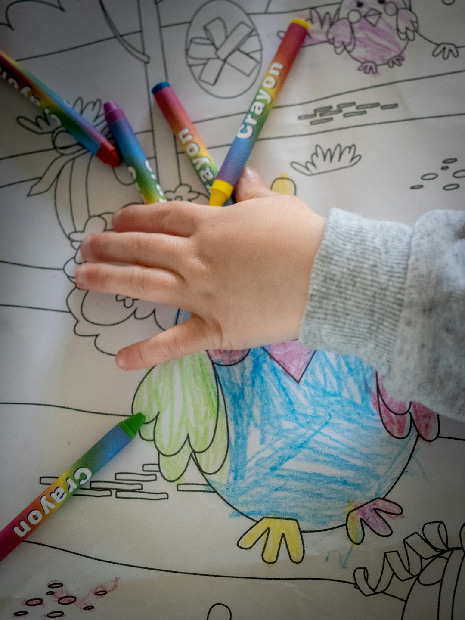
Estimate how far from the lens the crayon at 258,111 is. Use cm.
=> 25.2
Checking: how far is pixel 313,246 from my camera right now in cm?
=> 21.7
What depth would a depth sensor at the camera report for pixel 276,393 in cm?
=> 23.5
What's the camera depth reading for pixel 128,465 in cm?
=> 23.4
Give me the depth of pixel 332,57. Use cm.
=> 26.0
